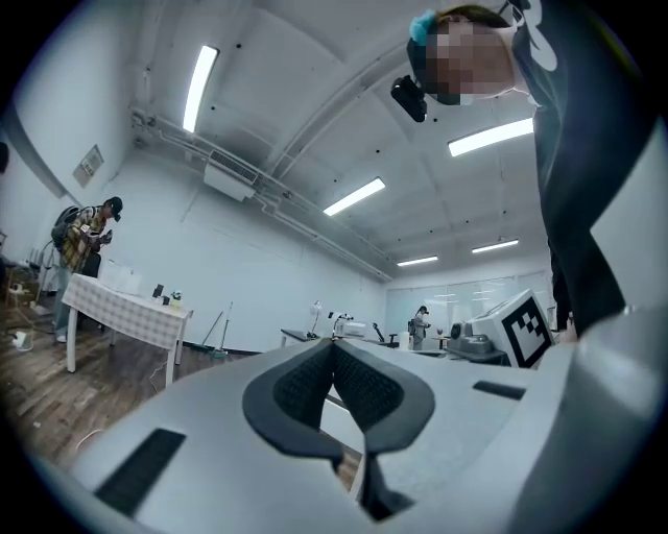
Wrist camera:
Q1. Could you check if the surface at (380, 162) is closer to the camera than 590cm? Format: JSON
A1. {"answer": true}

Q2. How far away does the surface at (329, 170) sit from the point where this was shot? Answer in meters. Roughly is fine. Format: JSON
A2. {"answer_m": 2.90}

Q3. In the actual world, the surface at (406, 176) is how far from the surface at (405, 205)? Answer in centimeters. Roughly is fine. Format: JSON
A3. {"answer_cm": 92}

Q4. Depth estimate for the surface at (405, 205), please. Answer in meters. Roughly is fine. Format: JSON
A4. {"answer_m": 3.58}

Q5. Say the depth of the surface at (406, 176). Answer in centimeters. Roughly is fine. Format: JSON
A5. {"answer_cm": 278}

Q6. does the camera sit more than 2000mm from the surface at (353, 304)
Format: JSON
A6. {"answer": true}

